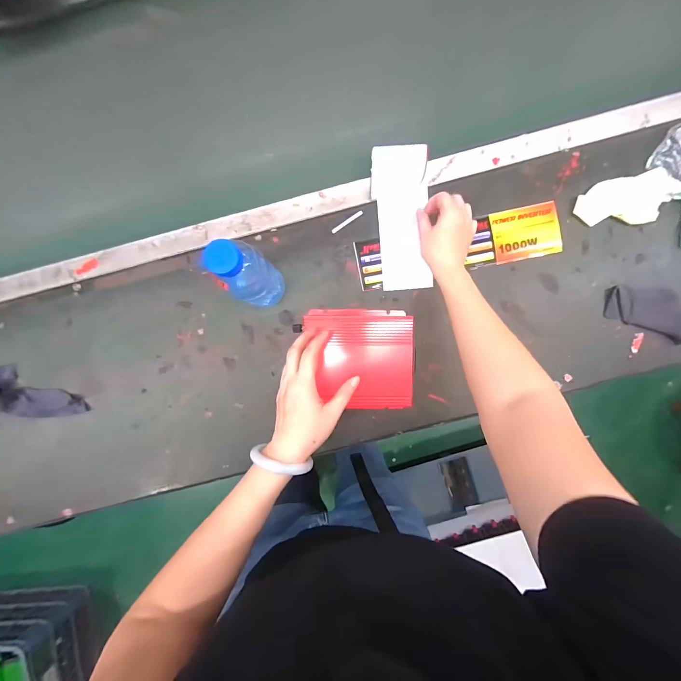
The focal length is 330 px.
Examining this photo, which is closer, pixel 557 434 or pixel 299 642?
pixel 299 642

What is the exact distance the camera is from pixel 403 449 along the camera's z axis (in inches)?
50.75

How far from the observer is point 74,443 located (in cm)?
67.5

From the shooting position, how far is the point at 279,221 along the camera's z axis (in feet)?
1.889

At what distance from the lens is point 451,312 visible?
1.495 feet

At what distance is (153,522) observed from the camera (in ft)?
4.171

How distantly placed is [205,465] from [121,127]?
29.09 inches

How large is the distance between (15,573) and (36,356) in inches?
47.22

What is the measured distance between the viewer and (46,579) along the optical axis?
3.907ft

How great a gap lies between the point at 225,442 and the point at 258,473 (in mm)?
245

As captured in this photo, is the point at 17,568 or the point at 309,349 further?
the point at 17,568

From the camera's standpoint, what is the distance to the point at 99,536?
1.237 metres

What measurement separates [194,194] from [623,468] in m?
1.772

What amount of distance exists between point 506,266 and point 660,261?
0.245 metres

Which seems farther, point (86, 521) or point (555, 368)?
point (86, 521)

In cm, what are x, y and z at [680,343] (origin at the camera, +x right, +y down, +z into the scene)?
(55.9, 0.6, 55.6)

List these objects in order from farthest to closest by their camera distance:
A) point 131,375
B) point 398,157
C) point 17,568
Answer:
point 17,568
point 131,375
point 398,157

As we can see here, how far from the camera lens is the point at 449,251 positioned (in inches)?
18.25

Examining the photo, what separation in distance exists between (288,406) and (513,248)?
1.489ft

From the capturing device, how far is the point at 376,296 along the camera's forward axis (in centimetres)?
57.9

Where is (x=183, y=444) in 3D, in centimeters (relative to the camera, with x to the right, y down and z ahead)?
(-28.3, 18.9, 59.0)

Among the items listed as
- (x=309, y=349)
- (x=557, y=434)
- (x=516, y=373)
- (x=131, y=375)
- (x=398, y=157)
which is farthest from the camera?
(x=131, y=375)

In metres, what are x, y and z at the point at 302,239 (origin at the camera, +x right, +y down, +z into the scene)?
(-0.065, -0.170, 0.580)
